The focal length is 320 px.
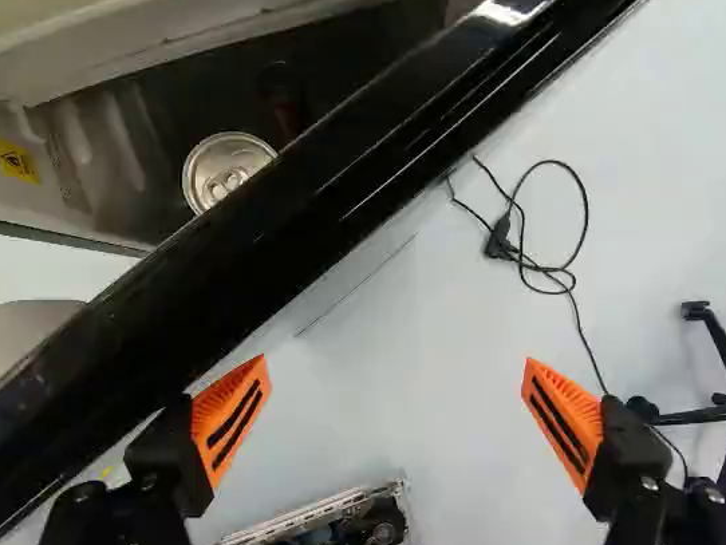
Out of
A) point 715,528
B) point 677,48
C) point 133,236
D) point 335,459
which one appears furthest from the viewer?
point 677,48

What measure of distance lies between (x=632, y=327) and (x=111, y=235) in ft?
4.224

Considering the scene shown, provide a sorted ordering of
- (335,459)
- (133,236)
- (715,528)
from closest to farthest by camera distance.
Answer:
(715,528), (133,236), (335,459)

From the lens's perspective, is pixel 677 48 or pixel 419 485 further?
pixel 677 48

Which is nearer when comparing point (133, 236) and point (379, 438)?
point (133, 236)

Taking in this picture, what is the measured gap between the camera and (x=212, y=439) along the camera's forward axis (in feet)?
0.417

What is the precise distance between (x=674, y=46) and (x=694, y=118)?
0.831 feet

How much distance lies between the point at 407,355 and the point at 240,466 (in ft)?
1.745

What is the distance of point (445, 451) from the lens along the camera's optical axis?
0.875m

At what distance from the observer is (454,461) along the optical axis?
87.5 cm

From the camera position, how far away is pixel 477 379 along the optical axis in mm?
904

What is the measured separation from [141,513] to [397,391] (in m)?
0.850

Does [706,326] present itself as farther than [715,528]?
Yes

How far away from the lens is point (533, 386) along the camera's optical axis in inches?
6.10

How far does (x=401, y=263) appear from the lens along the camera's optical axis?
3.035 ft

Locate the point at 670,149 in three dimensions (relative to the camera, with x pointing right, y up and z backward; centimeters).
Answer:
(101.9, 41.2, -98.3)

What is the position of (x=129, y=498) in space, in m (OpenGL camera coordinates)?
(-0.075, -0.073, -0.104)

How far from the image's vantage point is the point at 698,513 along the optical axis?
0.081 metres

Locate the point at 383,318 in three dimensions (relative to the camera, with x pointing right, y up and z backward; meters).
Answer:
(0.061, -0.132, -0.905)

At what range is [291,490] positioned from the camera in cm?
84.0

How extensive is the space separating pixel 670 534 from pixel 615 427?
0.035 meters

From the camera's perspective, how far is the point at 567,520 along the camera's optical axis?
0.878 metres

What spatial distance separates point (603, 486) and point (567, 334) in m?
1.006
